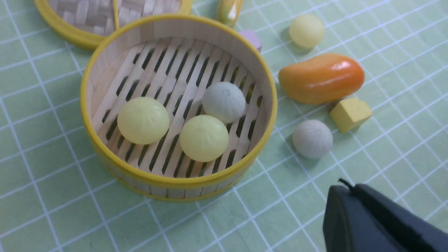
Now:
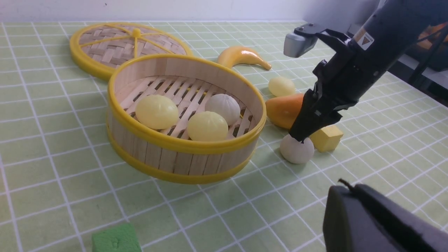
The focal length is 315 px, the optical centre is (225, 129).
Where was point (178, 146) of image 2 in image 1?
[168, 185]
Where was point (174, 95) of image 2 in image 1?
[166, 75]
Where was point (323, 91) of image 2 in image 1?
moved
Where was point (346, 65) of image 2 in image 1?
moved
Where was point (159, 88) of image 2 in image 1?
[147, 66]
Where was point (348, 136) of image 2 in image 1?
[380, 102]
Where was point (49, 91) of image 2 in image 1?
[20, 80]
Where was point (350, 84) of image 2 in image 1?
moved
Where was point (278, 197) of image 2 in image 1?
[284, 209]
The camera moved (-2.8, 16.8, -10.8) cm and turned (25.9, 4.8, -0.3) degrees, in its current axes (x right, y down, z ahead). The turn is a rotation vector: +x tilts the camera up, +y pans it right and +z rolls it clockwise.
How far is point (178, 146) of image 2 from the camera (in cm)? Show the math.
Match in image 1: (168, 185)
Lens distortion: small
Corrected for the turn = (168, 185) rotated by (-25.9, -4.8, 0.3) degrees = (123, 361)
Shift in y = 361 − 146 = 215 px
Pixels from centre = 361 − 129 = 232 px
Depth = (focal length × move down − pixels from centre × move ahead) ÷ shift = (315 × 16.8 − 232 × (-10.8)) ÷ 215 = (5292 − (-2505.6)) ÷ 215 = 7797.6 ÷ 215 = 36.3 cm
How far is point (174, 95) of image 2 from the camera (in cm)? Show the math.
Match in image 1: (166, 75)
Lens distortion: small
Corrected for the turn = (166, 75) rotated by (-25.9, -4.8, 0.3) degrees = (136, 220)
Shift in y = 220 − 95 = 125 px
Pixels from centre = 220 − 129 = 91 px
Depth = (focal length × move down − pixels from centre × move ahead) ÷ shift = (315 × 16.8 − 91 × (-10.8)) ÷ 125 = (5292 − (-982.8)) ÷ 125 = 6274.8 ÷ 125 = 50.2 cm
